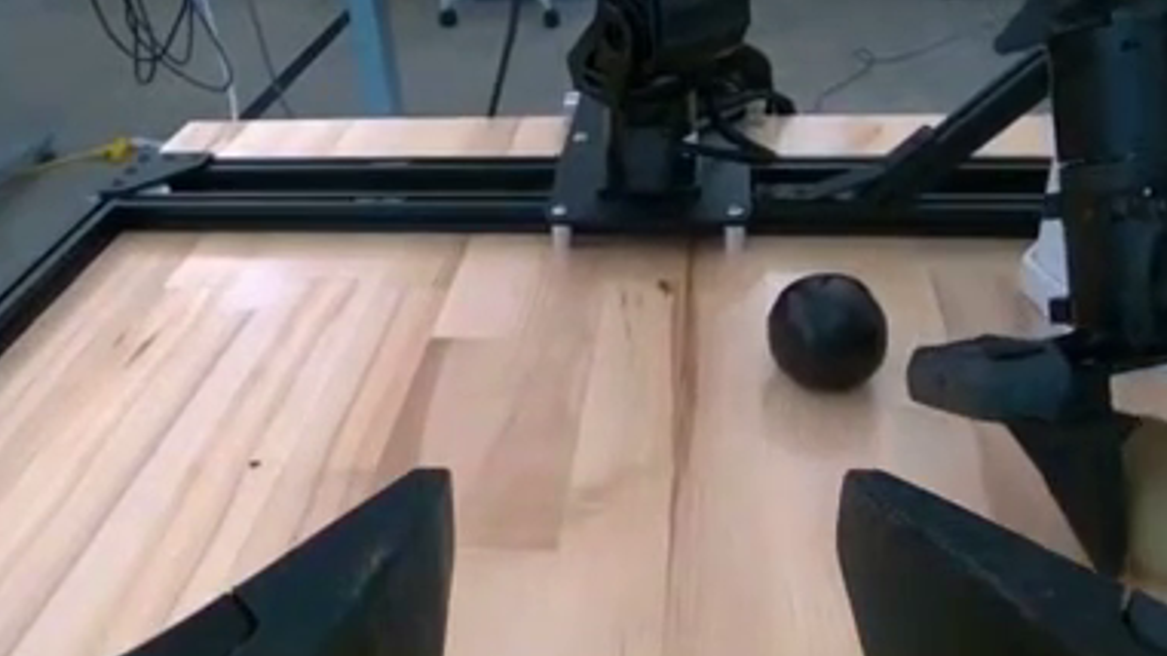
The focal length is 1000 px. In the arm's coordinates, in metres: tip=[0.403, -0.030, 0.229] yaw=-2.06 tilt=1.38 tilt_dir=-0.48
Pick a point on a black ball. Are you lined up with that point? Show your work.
Black ball: at (828, 332)
Where the gripper would land if it went straight down: below the image
Error right in the image ≈ 0.108 m
Error up in the image ≈ 0.329 m
Image right, in the arm's axes = (cos(yaw), sin(yaw)) = (cos(-2.06), sin(-2.06)) = (-0.470, -0.883)
Image up, in the arm's axes = (-sin(yaw), cos(yaw)) = (0.883, -0.470)
Move = error right * image right + error up * image up = 0.108 * (-0.470, -0.883) + 0.329 * (0.883, -0.470) = (0.240, -0.250) m
Goal = tip + move = (0.403, -0.030) + (0.240, -0.250) = (0.643, -0.280) m
Length of the move = sqrt(0.240^2 + (-0.250)^2) = 0.347 m
Lined up (within 0.02 m)? 0.347 >= 0.02, so no
